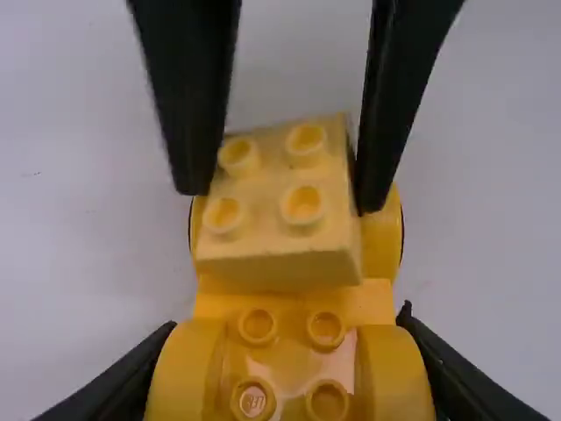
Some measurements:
[request] To get the tool pointing straight at the yellow block seen at (x=279, y=230), which way do I go and by how much? Measure in inches. Use a full sentence.
[reply] For a straight-on approach to the yellow block seen at (x=279, y=230), shift the end effector 0.1 in to the left and 1.6 in up.
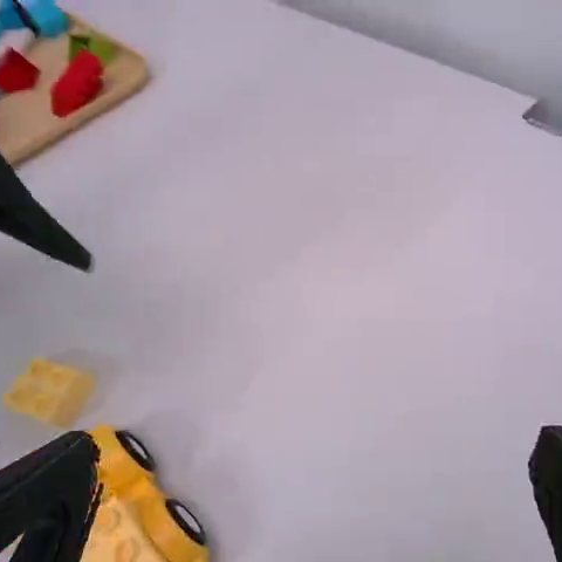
[request] To get the tool pointing straight at the car seen at (x=139, y=521), which way do I go and by how much? Measure in inches. Use a full sentence.
[reply] For a straight-on approach to the car seen at (x=139, y=521), shift the end effector 3.0 in to the left and 4.2 in down.
